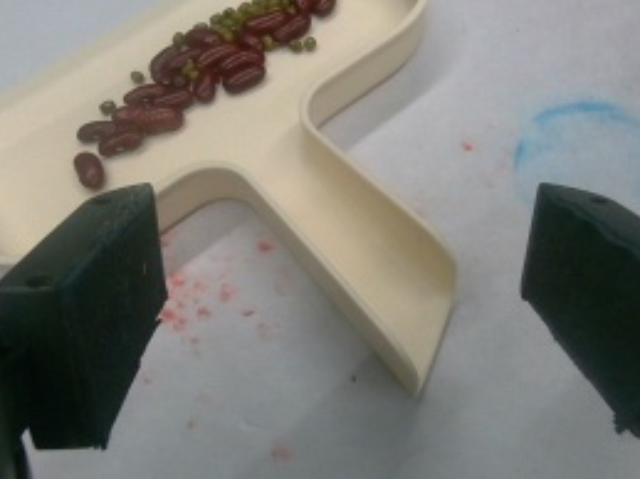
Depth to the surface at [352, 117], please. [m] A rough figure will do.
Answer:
0.18
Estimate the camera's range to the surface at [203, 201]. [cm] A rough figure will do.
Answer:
17
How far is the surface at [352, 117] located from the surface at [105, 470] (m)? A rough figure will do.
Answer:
0.13
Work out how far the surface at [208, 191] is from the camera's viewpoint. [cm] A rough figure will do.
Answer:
17
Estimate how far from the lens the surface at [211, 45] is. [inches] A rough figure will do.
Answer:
8
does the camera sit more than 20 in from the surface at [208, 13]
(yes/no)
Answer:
no
